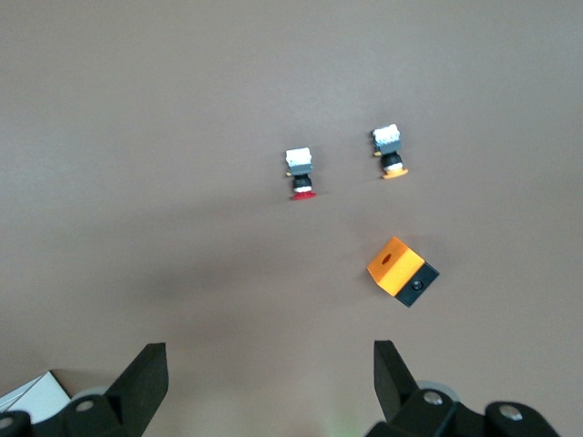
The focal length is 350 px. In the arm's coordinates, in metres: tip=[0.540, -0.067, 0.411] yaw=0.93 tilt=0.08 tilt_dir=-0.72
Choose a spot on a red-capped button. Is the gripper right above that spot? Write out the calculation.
Red-capped button: pixel (301, 173)
Going straight down, the gripper lands at: (285, 207)
Error right in the image ≈ 0.025 m
Error up in the image ≈ 0.057 m
Image right, in the arm's axes = (cos(yaw), sin(yaw)) = (cos(0.93), sin(0.93)) = (0.598, 0.802)
Image up, in the arm's axes = (-sin(yaw), cos(yaw)) = (-0.802, 0.598)
Move = error right × image right + error up × image up = 0.025 × (0.598, 0.802) + 0.057 × (-0.802, 0.598) = (-0.031, 0.054) m
Goal = tip + move = (0.540, -0.067) + (-0.031, 0.054) = (0.509, -0.013) m
Length of the move = √((-0.031)² + 0.054²) = 0.062 m
Lined up (within 0.02 m)? 0.062 ≥ 0.02, so no
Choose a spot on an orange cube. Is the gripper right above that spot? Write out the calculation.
Orange cube: pixel (401, 270)
Going straight down, the gripper lands at: (285, 207)
Error right in the image ≈ 0.170 m
Error up in the image ≈ -0.084 m
Image right, in the arm's axes = (cos(yaw), sin(yaw)) = (cos(0.93), sin(0.93)) = (0.598, 0.802)
Image up, in the arm's axes = (-sin(yaw), cos(yaw)) = (-0.802, 0.598)
Move = error right × image right + error up × image up = 0.170 × (0.598, 0.802) + (-0.084) × (-0.802, 0.598) = (0.169, 0.086) m
Goal = tip + move = (0.540, -0.067) + (0.169, 0.086) = (0.709, 0.019) m
Length of the move = √(0.169² + 0.086²) = 0.190 m
Lined up (within 0.02 m)? 0.190 ≥ 0.02, so no
